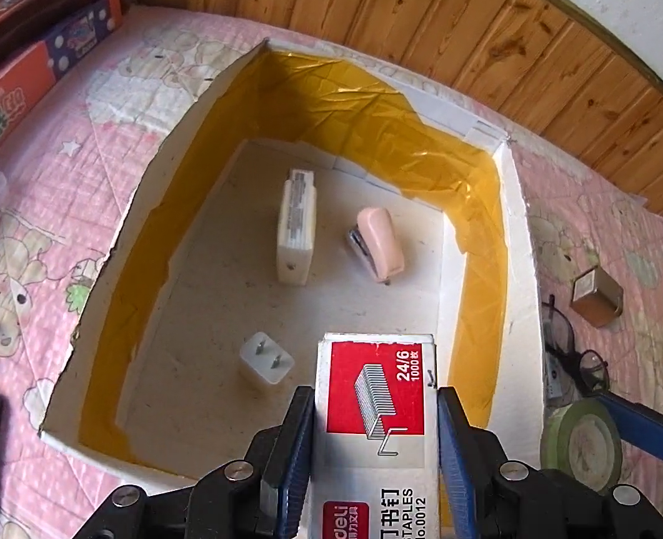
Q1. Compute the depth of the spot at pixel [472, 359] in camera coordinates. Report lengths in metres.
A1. It's roughly 0.252 m from the lens.

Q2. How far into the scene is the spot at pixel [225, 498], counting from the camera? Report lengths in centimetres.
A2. Close to 6.7 cm.

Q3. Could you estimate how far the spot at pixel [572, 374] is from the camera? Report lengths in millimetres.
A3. 333 mm.

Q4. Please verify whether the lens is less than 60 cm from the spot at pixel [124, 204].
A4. yes

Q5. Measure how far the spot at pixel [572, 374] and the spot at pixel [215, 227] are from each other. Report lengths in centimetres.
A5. About 37.3 cm, straight-line.

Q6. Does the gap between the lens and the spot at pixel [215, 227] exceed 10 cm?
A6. yes

